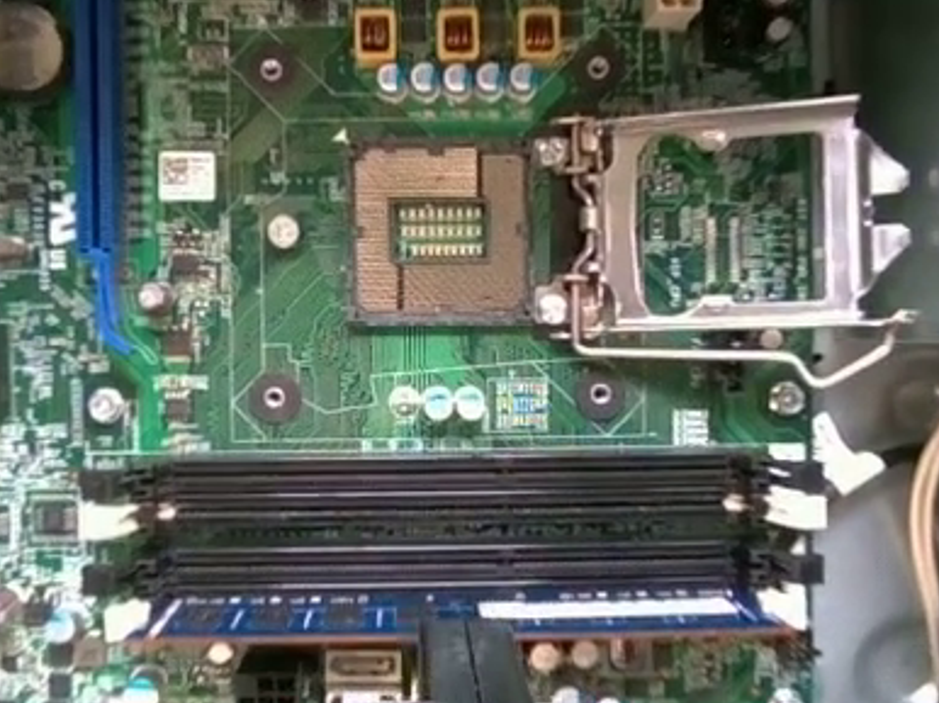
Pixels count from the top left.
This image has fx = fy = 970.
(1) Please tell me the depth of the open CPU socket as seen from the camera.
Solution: 221 millimeters
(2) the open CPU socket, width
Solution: 41 millimeters
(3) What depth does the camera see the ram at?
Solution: 207 millimeters
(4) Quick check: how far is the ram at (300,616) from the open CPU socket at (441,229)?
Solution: 92 millimeters
